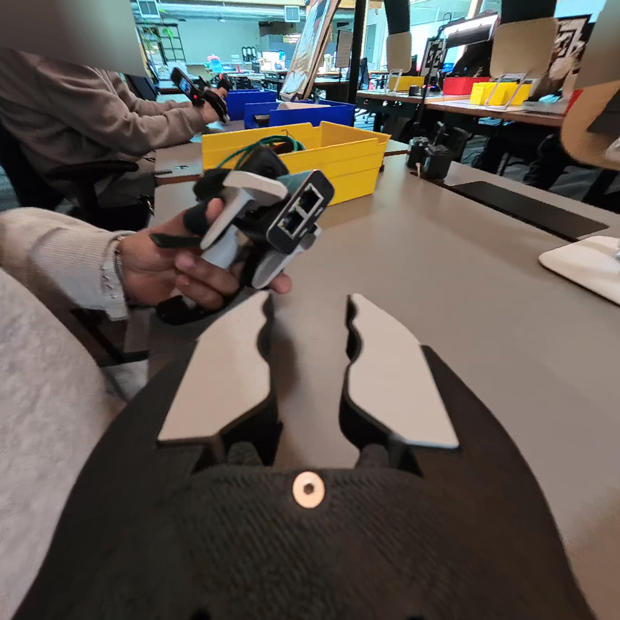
**which one is more distant the surface at (463, 177) or the surface at (59, 343)
Reply in plain English.**
The surface at (463, 177) is more distant.

**Determine whether the surface at (223, 288) is positioned at a distance of less than 0.3 m from the camera. Reply YES or NO.**
YES

**Is the surface at (392, 119) nearer than 5.7 m to the camera or not? Reply YES or NO.**
YES

**I'm trying to figure out if the surface at (198, 610) or the surface at (367, 177) is closer to the camera. Which? Reply in plain English.**
The surface at (198, 610) is in front.

**Range to the surface at (596, 329)? Report lengths in meters. Reply in plain English.**
Roughly 0.264 m from the viewpoint.

**What is the true 3D distance from the surface at (596, 329) to the surface at (223, 288)? Report lengths in meters. Reply in plain English.**
It comes to 0.369 m.

